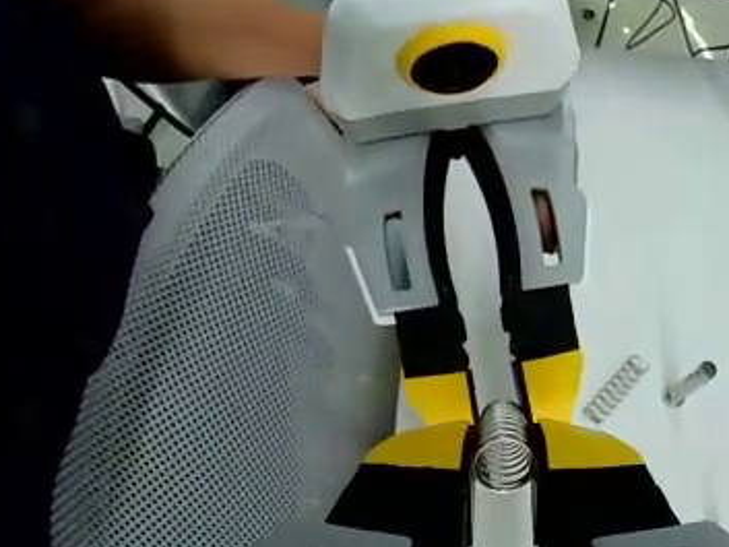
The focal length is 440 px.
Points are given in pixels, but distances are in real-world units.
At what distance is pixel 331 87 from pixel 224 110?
0.475ft

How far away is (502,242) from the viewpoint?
5.70 inches

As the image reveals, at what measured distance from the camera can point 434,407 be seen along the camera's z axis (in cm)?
14.1

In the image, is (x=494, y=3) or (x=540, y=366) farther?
(x=540, y=366)

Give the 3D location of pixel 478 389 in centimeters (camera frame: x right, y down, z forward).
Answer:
(7.2, 7.7, 27.5)

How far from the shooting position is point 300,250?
280 millimetres

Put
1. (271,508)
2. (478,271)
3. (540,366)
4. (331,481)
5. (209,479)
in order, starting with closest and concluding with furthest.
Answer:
1. (540,366)
2. (209,479)
3. (271,508)
4. (331,481)
5. (478,271)

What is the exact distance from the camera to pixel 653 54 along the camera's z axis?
411 mm

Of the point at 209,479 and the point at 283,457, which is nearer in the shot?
the point at 209,479

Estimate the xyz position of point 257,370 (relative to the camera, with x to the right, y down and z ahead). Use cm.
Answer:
(-6.4, 5.5, 24.4)

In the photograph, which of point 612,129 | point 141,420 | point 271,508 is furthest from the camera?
point 612,129

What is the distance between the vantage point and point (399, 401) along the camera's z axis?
0.290 m

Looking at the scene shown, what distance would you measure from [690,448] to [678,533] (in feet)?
0.765

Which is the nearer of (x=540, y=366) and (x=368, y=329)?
(x=540, y=366)

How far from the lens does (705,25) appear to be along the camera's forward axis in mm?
1474

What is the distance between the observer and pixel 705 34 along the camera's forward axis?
1.431m

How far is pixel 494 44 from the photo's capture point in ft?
0.289

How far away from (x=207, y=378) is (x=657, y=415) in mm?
271

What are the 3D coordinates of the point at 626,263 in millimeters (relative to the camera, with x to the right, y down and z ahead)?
(196, -5, 287)

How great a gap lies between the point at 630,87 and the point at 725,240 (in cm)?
22.2

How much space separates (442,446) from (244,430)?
165 mm

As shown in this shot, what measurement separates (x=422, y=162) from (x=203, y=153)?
140 mm

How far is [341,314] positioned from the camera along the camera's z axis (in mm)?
306
